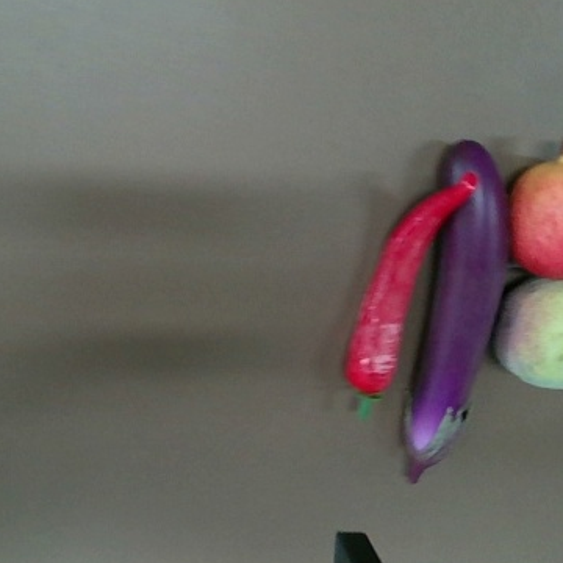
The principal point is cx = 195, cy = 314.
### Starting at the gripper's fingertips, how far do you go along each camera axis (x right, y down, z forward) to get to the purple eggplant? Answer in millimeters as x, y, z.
(184, -108, 211)

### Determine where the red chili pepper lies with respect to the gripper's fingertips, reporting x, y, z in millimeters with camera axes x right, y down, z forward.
(130, -36, 245)

